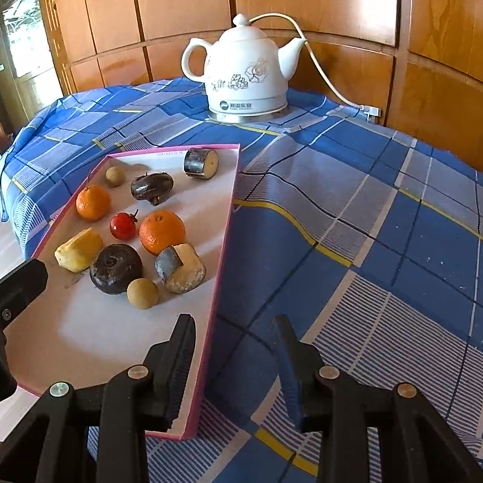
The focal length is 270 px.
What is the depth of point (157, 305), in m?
0.20
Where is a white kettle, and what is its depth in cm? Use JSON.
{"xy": [246, 74], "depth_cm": 35.8}
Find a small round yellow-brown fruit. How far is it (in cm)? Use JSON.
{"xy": [142, 292], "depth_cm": 18.6}
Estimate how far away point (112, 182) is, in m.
0.31
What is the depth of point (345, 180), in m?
0.30
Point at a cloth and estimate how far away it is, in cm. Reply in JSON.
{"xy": [399, 259], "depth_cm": 21.8}
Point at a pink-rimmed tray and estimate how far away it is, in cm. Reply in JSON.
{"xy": [80, 336], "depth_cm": 18.3}
